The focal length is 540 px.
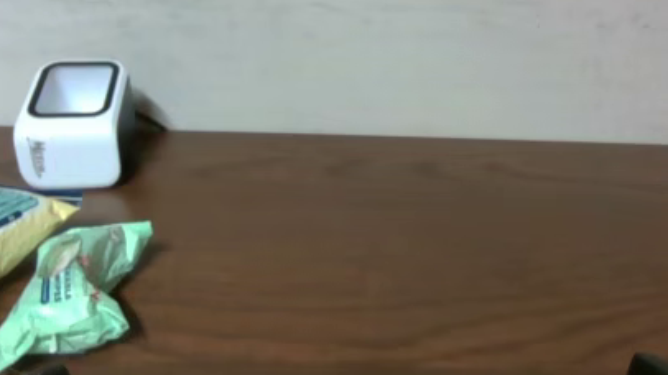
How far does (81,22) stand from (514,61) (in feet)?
1.494

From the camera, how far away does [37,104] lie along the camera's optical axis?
48.8cm

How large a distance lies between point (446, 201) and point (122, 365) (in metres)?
0.301

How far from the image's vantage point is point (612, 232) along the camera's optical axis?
1.458ft

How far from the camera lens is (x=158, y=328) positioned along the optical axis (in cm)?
33.6

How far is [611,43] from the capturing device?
1.853 ft

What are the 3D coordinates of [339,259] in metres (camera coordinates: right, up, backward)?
(0.005, -0.055, -0.404)

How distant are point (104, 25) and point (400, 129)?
1.095 feet

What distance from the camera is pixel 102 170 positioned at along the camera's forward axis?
0.481 m

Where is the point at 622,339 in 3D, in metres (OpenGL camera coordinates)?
(0.185, -0.097, -0.332)

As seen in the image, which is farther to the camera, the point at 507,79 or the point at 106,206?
the point at 507,79

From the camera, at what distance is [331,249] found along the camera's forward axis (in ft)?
1.361

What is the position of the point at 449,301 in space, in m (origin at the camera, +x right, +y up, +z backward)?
(0.080, -0.079, -0.362)

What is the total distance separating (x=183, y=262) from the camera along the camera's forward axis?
399 mm

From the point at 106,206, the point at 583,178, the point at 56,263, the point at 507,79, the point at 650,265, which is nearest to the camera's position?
the point at 56,263

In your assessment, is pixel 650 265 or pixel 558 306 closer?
pixel 558 306

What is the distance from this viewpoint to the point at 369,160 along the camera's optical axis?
559 mm

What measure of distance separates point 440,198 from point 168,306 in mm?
259

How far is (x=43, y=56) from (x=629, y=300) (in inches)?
23.65

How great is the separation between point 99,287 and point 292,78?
1.055 ft

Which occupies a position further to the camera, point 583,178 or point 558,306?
point 583,178

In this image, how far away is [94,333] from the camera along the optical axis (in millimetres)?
306

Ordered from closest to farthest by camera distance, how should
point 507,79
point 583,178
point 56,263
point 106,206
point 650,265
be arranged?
point 56,263, point 650,265, point 106,206, point 583,178, point 507,79
